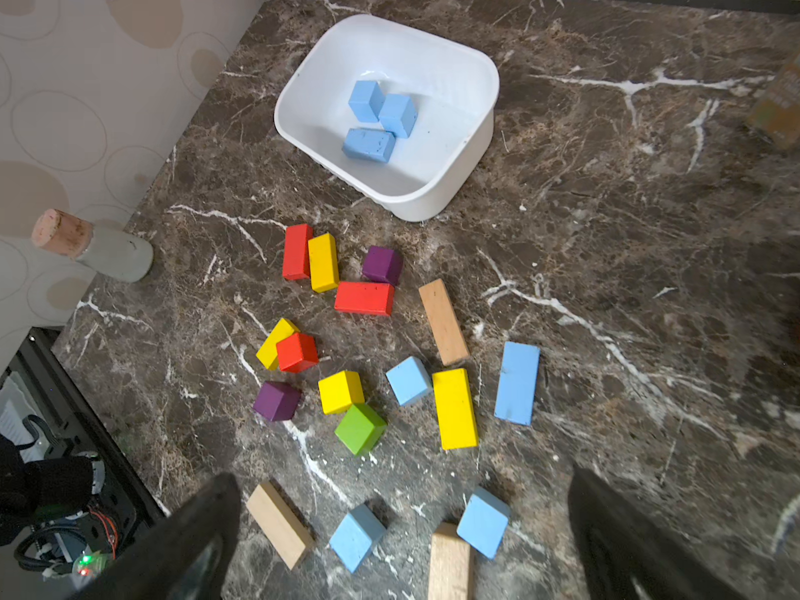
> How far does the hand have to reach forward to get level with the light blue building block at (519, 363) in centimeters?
16.9 cm
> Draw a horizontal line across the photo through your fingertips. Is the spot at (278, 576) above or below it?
Below
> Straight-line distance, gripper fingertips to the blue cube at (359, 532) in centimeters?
22.6 cm
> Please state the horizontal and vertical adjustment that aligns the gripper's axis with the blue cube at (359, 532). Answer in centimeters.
Left by 3.7 cm, down by 19.7 cm
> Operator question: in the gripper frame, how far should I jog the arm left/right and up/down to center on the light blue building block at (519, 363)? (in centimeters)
Right by 9.7 cm, down by 8.5 cm
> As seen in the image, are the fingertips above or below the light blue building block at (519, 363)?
Below
